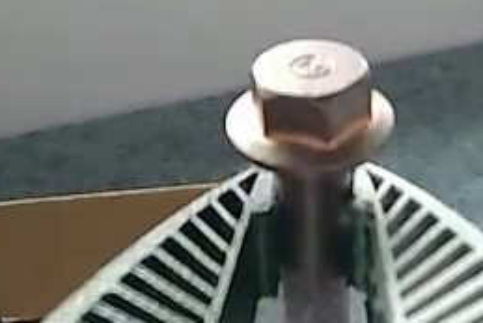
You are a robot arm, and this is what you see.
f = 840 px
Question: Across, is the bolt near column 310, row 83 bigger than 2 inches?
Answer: no

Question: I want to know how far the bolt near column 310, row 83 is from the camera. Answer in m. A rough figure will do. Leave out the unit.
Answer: 0.11

